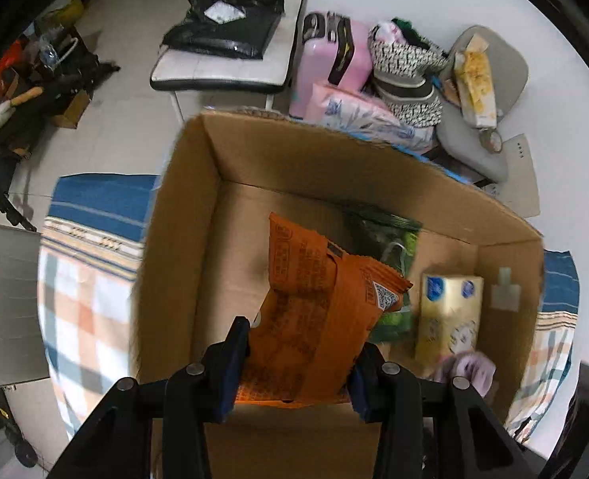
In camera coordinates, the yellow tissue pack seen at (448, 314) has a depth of 19.1 cm.
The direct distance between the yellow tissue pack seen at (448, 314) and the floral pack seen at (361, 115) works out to 72.6 cm.
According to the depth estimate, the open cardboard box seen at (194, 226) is 16.3 cm from the camera.
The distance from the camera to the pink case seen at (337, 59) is 60.3 cm.
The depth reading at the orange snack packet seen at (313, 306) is 9.8 cm.
